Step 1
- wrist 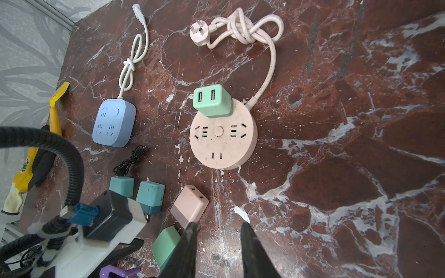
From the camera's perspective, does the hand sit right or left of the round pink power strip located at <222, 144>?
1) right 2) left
2)
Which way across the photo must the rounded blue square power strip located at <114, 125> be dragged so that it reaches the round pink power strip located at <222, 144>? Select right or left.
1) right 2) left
1)
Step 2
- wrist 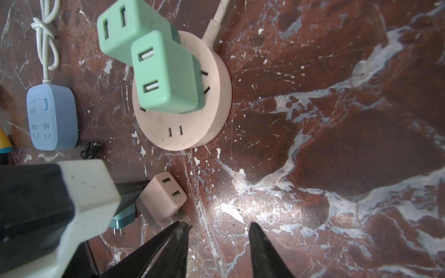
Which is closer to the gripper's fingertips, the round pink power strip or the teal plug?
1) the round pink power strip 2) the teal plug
1)
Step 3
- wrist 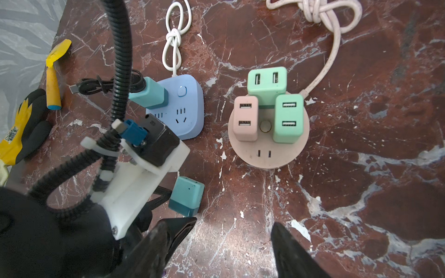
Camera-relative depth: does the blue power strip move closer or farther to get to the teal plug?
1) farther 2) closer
2)
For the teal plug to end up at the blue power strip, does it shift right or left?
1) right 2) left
2)
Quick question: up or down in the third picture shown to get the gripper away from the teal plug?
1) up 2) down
2)
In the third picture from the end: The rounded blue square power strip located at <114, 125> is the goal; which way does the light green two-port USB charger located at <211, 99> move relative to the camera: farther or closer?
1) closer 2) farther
2)
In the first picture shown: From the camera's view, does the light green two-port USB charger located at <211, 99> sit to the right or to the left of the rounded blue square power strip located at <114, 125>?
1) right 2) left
1)
